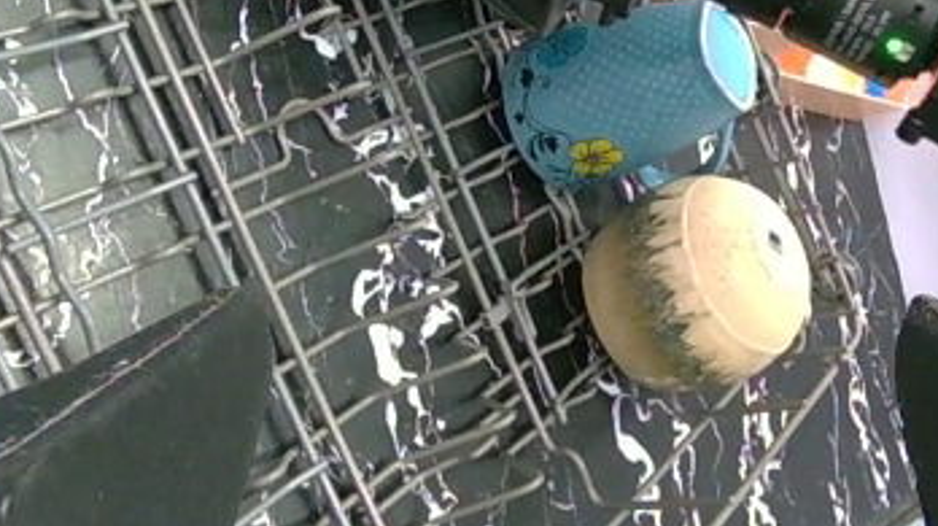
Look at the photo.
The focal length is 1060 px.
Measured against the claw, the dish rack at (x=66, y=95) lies left.
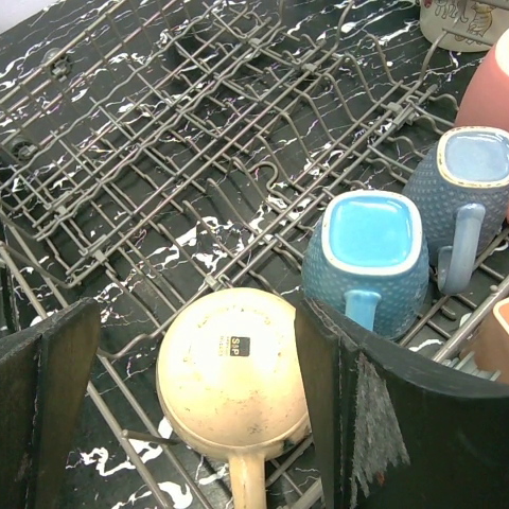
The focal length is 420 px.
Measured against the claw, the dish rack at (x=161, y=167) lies left.
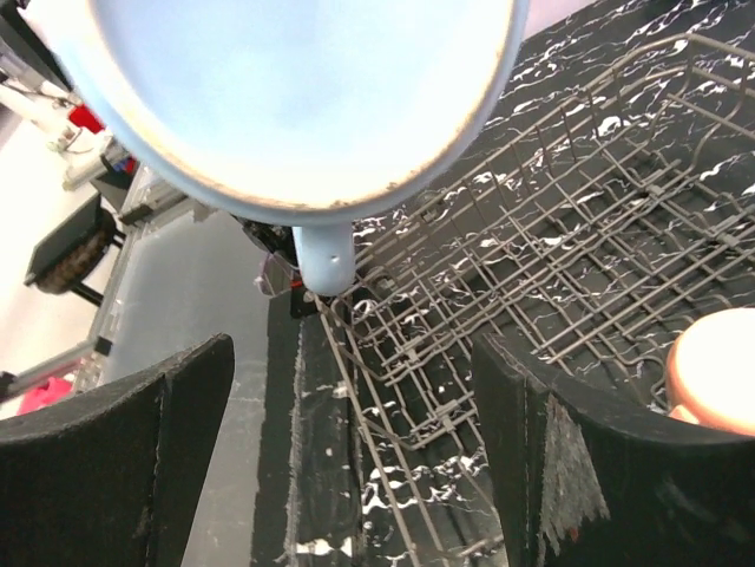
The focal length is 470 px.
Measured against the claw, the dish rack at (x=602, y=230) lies right.
